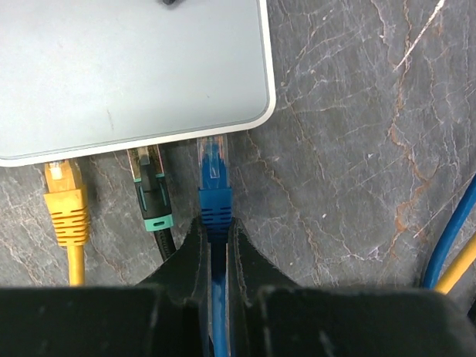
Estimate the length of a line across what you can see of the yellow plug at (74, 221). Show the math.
Physical size ≈ 1.3 cm
Endpoints: (53, 225), (89, 219)
Size in pixels = √((89 − 53)² + (225 − 219)²) = 36 px
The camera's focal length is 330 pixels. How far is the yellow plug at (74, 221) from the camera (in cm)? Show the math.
Depth = focal length × physical size / size in pixels = 330 × 1.3 / 36 = 11.9 cm
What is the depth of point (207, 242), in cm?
11.2
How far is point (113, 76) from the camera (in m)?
0.109
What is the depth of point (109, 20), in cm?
10.6
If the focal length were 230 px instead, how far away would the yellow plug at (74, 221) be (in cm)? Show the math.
Depth = focal length × physical size / size in pixels = 230 × 1.3 / 36 = 8.3 cm
